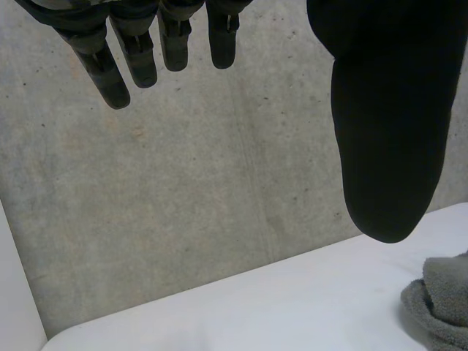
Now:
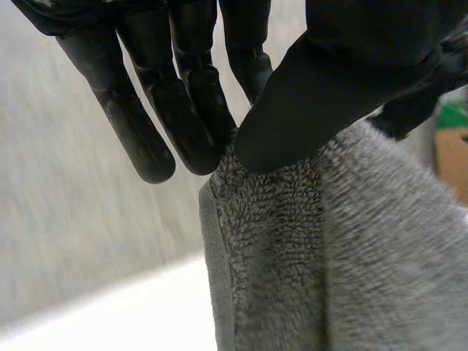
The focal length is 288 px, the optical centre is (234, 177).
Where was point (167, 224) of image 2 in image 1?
[272, 225]
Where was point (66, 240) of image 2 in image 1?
[189, 236]
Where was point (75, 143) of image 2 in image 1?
[195, 153]
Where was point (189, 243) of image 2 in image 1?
[292, 243]
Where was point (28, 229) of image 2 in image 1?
[160, 226]
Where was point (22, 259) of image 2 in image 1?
[157, 249]
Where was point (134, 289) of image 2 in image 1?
[245, 283]
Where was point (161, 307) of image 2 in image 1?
[272, 305]
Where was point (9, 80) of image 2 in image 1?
[147, 102]
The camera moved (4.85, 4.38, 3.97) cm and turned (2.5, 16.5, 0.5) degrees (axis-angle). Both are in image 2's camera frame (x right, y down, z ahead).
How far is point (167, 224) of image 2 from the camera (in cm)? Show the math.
Same point in image 1: (272, 225)
Lens distortion: small
With the camera's turn undone = (272, 225) rotated by (-2.5, -16.5, -0.5) degrees = (189, 238)
Shift in x = 189 - 167 = 22 px
Pixels from centre = 189 - 234 = -45 px
Depth = (focal length * move right - pixels from centre * move ahead) / shift = (288 * 4.85 - (-45) * 3.97) / 22 = (1396.8 - (-178.65)) / 22 = 1575.45 / 22 = 71.6 cm
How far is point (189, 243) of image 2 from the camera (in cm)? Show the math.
Same point in image 1: (292, 243)
Lens distortion: small
With the camera's turn undone = (292, 243) rotated by (-2.5, -16.5, -0.5) degrees = (209, 255)
Shift in x = 209 - 189 = 20 px
Pixels from centre = 209 - 234 = -25 px
Depth = (focal length * move right - pixels from centre * move ahead) / shift = (288 * 4.85 - (-25) * 3.97) / 20 = (1396.8 - (-99.25)) / 20 = 1496.05 / 20 = 74.8 cm
